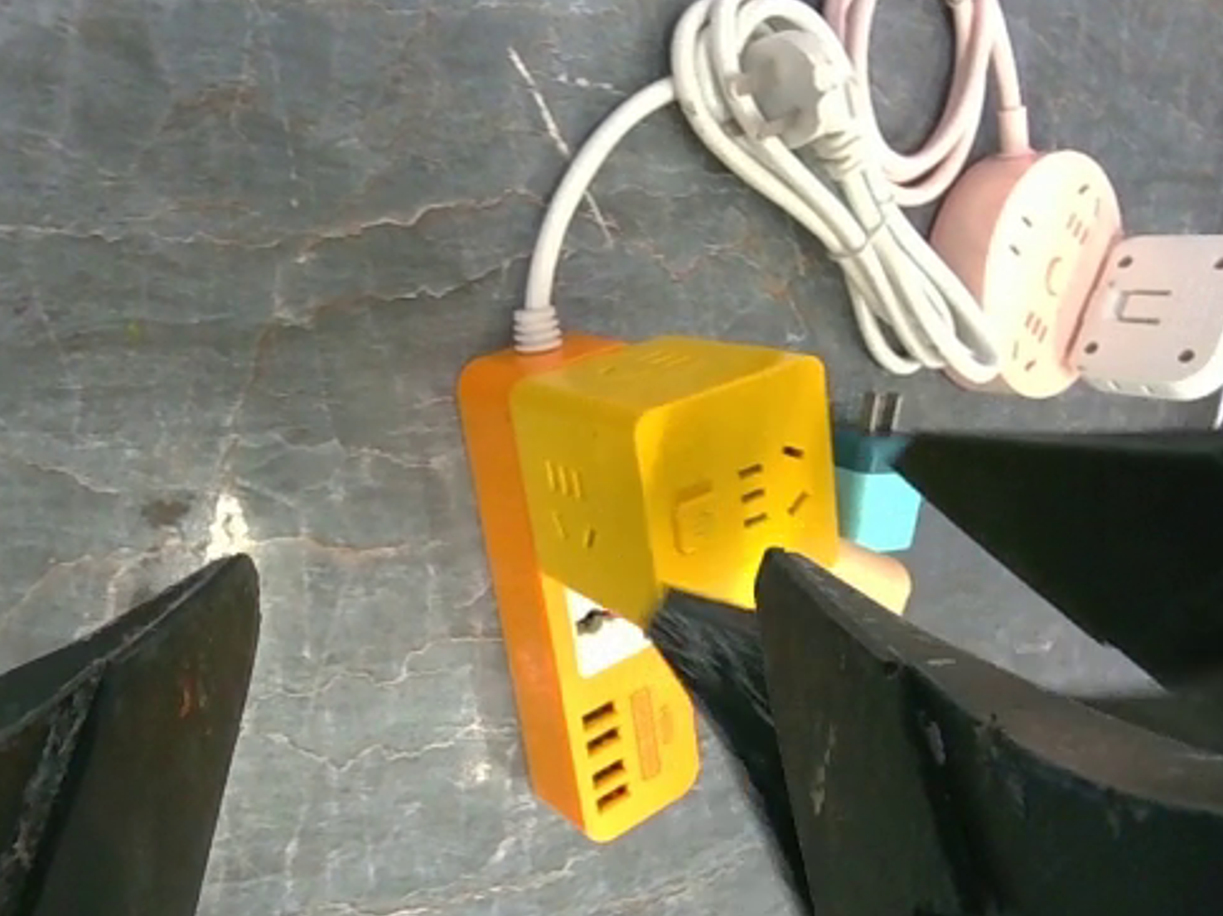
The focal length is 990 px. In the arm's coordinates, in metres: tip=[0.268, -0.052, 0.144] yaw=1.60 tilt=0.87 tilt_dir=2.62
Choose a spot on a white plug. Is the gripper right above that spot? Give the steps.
White plug: at (1171, 309)
Spot straight below the gripper: (241, 436)
Offset right in the image ≈ 0.353 m
Offset up in the image ≈ 0.029 m
Image right, in the arm's axes = (cos(yaw), sin(yaw)) = (cos(1.60), sin(1.60)) = (-0.029, 1.000)
Image up, in the arm's axes = (-sin(yaw), cos(yaw)) = (-1.000, -0.029)
Move = offset right × image right + offset up × image up = 0.353 × (-0.029, 1.000) + 0.029 × (-1.000, -0.029) = (-0.039, 0.352) m
Goal = tip + move = (0.268, -0.052) + (-0.039, 0.352) = (0.229, 0.300) m
Distance to move = √((-0.039)² + 0.352²) = 0.354 m
Lined up (within 0.02 m)? 0.354 ≥ 0.02, so no
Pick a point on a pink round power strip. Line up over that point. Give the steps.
Pink round power strip: at (1032, 223)
Spot straight below the gripper: (241, 436)
Offset right in the image ≈ 0.306 m
Offset up in the image ≈ 0.062 m
Image right, in the arm's axes = (cos(yaw), sin(yaw)) = (cos(1.60), sin(1.60)) = (-0.029, 1.000)
Image up, in the arm's axes = (-sin(yaw), cos(yaw)) = (-1.000, -0.029)
Move = offset right × image right + offset up × image up = 0.306 × (-0.029, 1.000) + 0.062 × (-1.000, -0.029) = (-0.071, 0.304) m
Goal = tip + move = (0.268, -0.052) + (-0.071, 0.304) = (0.197, 0.252) m
Distance to move = √((-0.071)² + 0.304²) = 0.312 m
Lined up already (within 0.02 m)? 0.312 ≥ 0.02, so no
